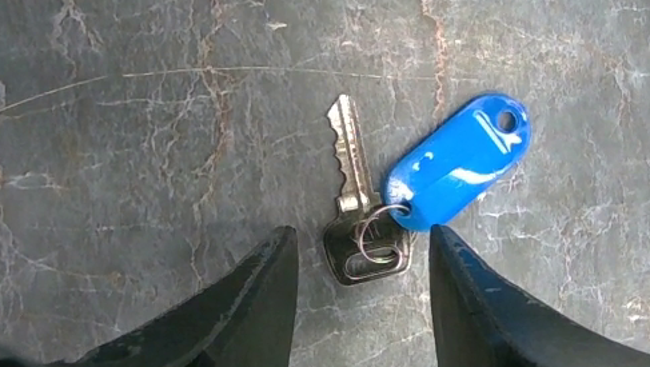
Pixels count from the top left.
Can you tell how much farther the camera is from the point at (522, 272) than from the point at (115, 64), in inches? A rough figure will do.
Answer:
1
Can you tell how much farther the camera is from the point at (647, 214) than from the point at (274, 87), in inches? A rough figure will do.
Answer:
1
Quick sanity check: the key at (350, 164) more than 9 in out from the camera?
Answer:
Nope
